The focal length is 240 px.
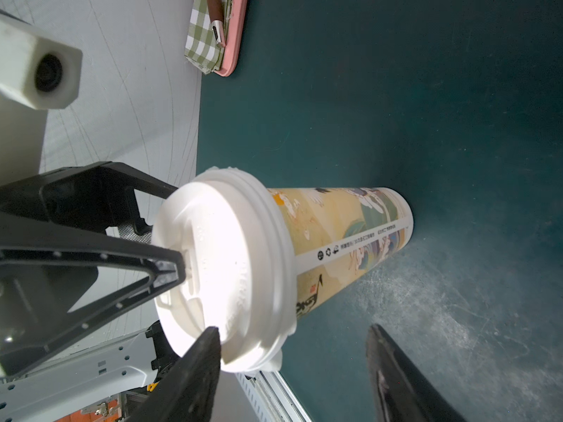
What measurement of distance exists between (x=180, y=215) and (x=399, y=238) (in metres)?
0.161

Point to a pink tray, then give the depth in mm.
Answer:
(237, 47), 404 mm

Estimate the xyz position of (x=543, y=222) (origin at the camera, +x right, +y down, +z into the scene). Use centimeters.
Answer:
(17.2, 0.7, 15.2)

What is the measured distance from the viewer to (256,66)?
383 millimetres

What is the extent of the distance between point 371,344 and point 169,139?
2.101ft

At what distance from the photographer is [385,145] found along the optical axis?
0.229 m

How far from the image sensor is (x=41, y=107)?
0.113 m

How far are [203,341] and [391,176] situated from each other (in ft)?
0.680

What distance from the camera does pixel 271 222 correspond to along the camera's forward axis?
97mm

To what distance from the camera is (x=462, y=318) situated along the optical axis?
0.188 metres

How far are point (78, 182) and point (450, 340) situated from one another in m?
0.295

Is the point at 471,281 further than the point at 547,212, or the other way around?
the point at 471,281

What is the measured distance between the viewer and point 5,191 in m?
0.119

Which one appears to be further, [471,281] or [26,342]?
[471,281]

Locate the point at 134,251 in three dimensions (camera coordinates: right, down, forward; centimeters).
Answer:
(-6.4, 1.7, 10.4)

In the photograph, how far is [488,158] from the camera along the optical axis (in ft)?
0.559

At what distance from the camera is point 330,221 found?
0.413ft

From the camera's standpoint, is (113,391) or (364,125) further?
(113,391)
